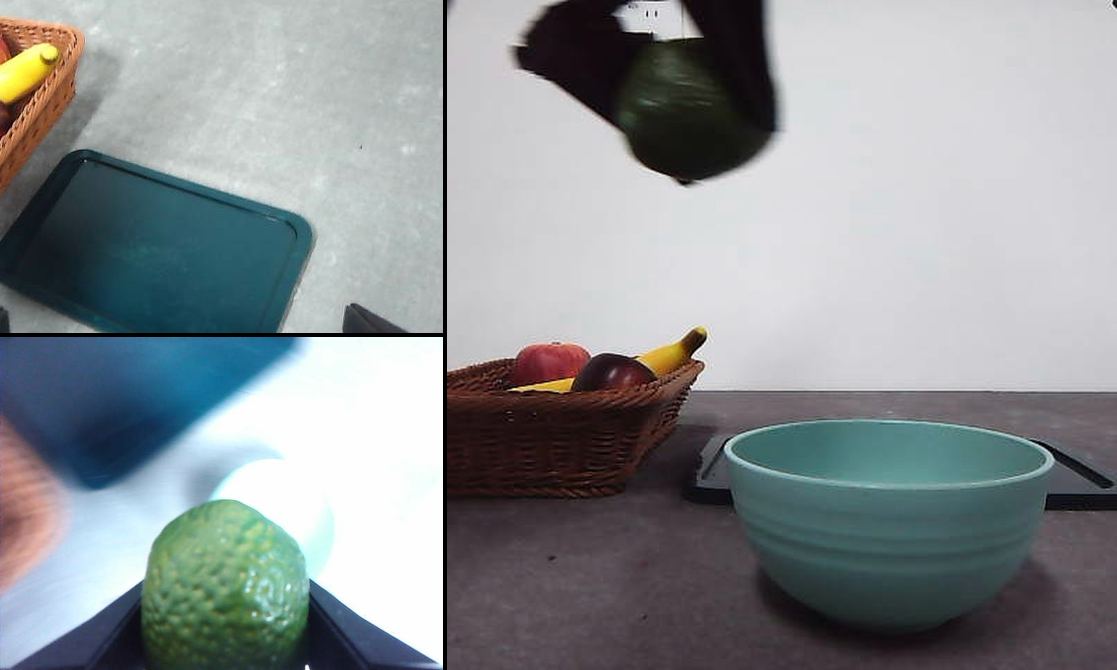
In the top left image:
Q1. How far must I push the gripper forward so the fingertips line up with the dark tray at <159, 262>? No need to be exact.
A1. 26 cm

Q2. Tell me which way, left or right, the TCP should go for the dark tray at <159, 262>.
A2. left

